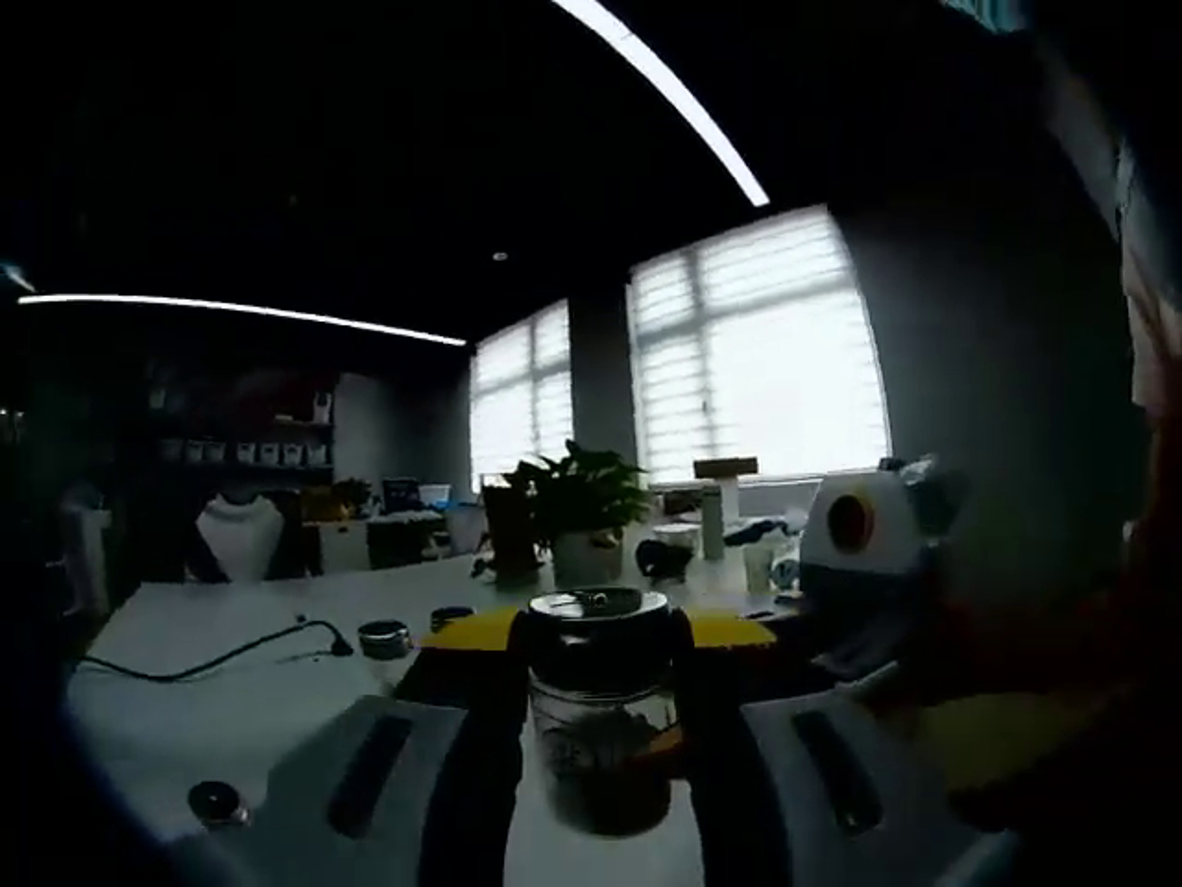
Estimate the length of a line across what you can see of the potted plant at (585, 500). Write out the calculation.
True span ~ 32.6 cm
Edges: (565, 457), (619, 570)
Apparent span = sqrt((619 - 565)**2 + (570 - 457)**2) = 125 px
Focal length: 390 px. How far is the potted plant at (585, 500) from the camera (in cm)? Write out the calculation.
Depth = focal length * true span / apparent span = 390 * 32.6 / 125 = 101.7 cm
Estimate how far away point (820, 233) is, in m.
1.923
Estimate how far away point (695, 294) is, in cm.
256.0
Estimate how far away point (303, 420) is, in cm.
378.2
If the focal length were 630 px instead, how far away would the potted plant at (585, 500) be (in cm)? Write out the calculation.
Depth = focal length * true span / apparent span = 630 * 32.6 / 125 = 164.3 cm
